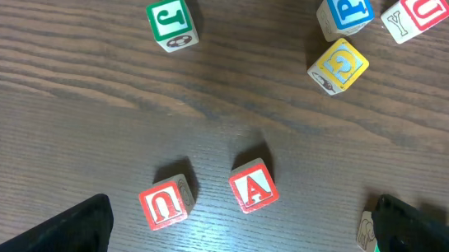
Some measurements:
direction to move the wooden cube at (167,200) to reach the block at (422,8), left or right: right
In this shot, the vertical image direction of the wooden cube at (167,200) with respect to the block at (422,8) is down.
